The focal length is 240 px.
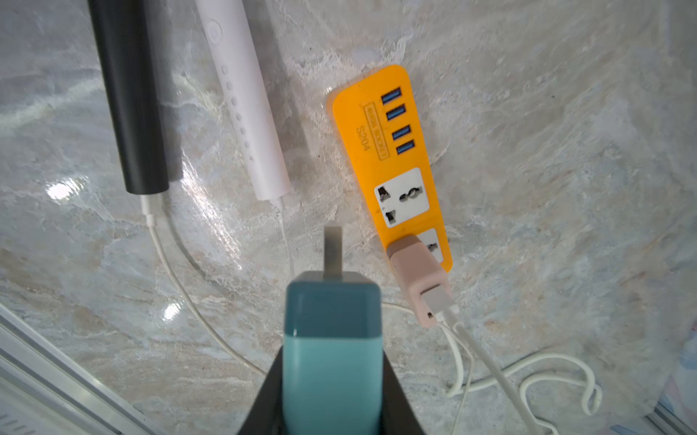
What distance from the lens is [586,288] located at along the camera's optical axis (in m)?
0.287

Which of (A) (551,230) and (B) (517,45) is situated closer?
(B) (517,45)

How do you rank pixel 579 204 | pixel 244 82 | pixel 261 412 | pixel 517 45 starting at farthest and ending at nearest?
pixel 579 204
pixel 517 45
pixel 244 82
pixel 261 412

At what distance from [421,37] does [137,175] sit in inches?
8.07

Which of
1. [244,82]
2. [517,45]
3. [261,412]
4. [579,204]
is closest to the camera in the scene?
[261,412]

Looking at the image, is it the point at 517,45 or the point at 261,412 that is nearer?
the point at 261,412

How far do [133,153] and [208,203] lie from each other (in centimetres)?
5.4

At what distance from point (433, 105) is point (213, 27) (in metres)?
0.152

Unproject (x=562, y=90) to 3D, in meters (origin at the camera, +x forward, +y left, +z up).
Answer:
(0.190, -0.179, 0.092)

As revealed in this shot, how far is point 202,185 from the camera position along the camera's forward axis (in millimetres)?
186

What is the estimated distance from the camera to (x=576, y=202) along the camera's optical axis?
9.24 inches

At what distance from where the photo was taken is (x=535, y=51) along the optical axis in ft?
0.577

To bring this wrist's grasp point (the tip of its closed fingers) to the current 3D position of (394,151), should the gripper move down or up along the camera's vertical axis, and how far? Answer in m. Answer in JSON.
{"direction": "up", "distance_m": 0.092}

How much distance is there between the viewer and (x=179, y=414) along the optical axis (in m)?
0.290

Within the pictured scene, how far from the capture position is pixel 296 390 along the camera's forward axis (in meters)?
0.060

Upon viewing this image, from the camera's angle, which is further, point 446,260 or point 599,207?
point 599,207

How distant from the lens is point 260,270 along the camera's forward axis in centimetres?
22.2

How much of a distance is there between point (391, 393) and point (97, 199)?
23.0 centimetres

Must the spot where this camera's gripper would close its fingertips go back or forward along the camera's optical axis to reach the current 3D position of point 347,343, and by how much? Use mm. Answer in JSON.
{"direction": "back", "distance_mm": 34}

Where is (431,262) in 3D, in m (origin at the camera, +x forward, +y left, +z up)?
(0.157, -0.063, -0.027)

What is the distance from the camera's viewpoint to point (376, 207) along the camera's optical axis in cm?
17.6

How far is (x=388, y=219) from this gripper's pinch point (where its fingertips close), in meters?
0.107

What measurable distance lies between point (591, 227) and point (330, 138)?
0.927 ft

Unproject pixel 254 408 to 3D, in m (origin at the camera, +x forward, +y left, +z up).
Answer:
(0.062, 0.020, -0.045)

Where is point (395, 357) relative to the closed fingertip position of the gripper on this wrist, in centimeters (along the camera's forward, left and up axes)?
(20.1, -7.5, -10.8)

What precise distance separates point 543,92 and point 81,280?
401mm

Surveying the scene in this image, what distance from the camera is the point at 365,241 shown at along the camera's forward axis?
0.224m
